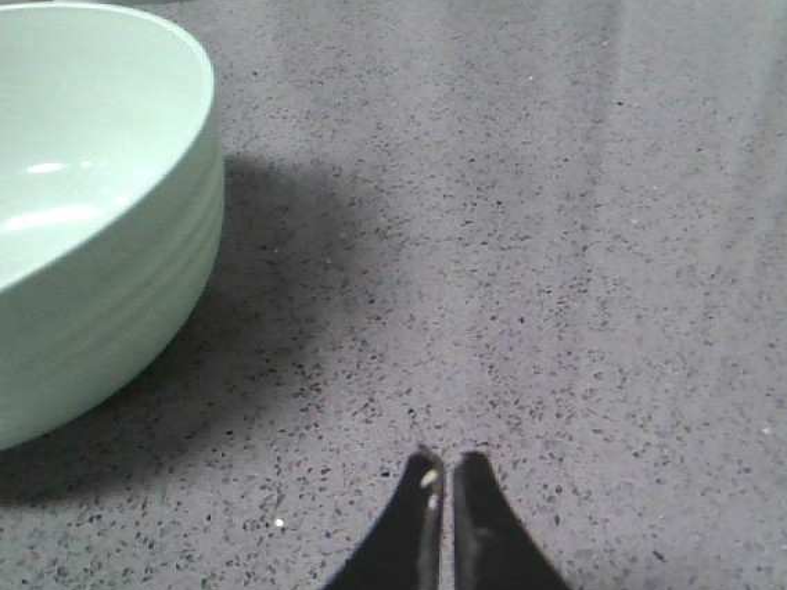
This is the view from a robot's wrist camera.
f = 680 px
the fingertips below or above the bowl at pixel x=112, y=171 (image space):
Below.
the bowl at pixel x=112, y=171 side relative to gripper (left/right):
Left.
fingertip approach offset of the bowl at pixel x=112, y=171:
22 cm.
